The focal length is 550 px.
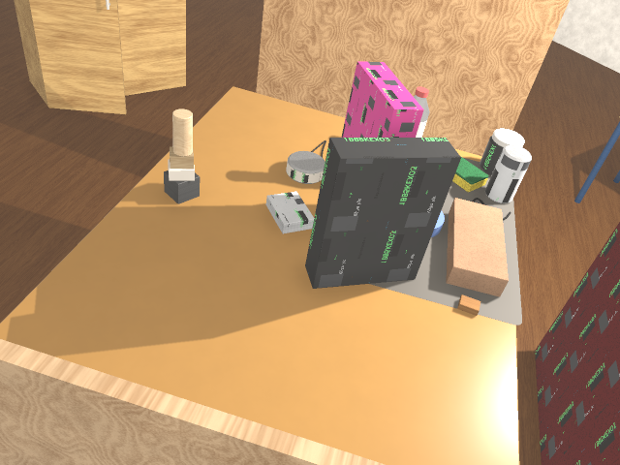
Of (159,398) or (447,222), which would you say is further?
(447,222)

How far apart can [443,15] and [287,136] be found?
550mm

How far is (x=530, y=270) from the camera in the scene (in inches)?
81.58

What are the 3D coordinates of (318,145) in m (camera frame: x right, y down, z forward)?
(0.020, -0.207, 1.305)

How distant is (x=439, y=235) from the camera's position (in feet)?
3.660

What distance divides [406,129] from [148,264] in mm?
485

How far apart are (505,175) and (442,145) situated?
0.413 metres

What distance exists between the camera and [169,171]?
1030 mm

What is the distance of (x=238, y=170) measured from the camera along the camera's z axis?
1189 mm

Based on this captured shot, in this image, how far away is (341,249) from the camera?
0.902m

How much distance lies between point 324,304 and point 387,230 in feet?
0.548

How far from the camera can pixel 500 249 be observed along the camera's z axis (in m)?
1.039

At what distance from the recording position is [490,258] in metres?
1.015

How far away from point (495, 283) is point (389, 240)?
22.9 cm

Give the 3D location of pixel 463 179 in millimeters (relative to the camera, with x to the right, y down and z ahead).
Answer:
(357, -123, 1253)

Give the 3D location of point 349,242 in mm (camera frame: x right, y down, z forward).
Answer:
(65, 17, 895)

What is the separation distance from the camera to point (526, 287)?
1.997 m

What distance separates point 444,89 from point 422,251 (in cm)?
77.4

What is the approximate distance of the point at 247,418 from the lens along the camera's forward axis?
0.750 meters
